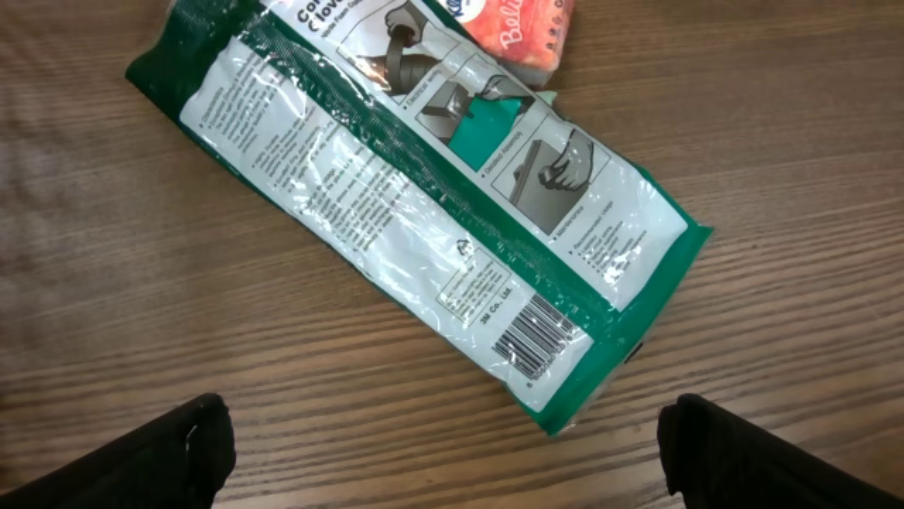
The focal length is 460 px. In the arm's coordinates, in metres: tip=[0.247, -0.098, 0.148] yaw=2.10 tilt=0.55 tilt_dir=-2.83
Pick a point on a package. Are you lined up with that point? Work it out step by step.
Package: pixel (523, 238)
Where the gripper would land: (412, 338)
Offset right in the picture ≈ 0.051 m
Offset up in the picture ≈ 0.053 m
Picture right, in the arm's axes = (cos(yaw), sin(yaw)) = (cos(2.10), sin(2.10)) = (-0.505, 0.863)
Picture up, in the arm's axes = (-sin(yaw), cos(yaw)) = (-0.863, -0.505)
Move = offset right × picture right + offset up × picture up = 0.051 × (-0.505, 0.863) + 0.053 × (-0.863, -0.505) = (-0.071, 0.017) m
New position = tip + move = (0.247, -0.098) + (-0.071, 0.017) = (0.176, -0.081) m
Distance to move = √((-0.071)² + 0.017²) = 0.073 m
Lined up (within 0.02 m)? 0.073 ≥ 0.02, so no
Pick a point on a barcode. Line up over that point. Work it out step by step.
Barcode: pixel (538, 334)
Where the gripper would land: (412, 338)
Offset right in the picture ≈ 0.062 m
Offset up in the picture ≈ 0.005 m
Picture right, in the arm's axes = (cos(yaw), sin(yaw)) = (cos(2.10), sin(2.10)) = (-0.505, 0.863)
Picture up, in the arm's axes = (-sin(yaw), cos(yaw)) = (-0.863, -0.505)
Move = offset right × picture right + offset up × picture up = 0.062 × (-0.505, 0.863) + 0.005 × (-0.863, -0.505) = (-0.036, 0.051) m
New position = tip + move = (0.247, -0.098) + (-0.036, 0.051) = (0.211, -0.047) m
Distance to move = √((-0.036)² + 0.051²) = 0.062 m
Lined up before moving (within 0.02 m)? 0.062 ≥ 0.02, so no
